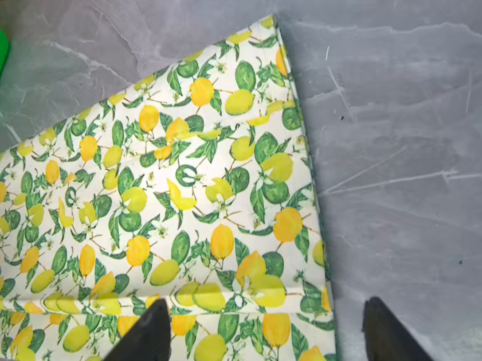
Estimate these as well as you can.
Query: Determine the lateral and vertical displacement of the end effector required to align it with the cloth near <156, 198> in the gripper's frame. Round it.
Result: 9 cm left, 7 cm down
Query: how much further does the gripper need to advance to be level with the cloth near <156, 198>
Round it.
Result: about 15 cm
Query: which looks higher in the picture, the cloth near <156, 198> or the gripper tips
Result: the cloth near <156, 198>
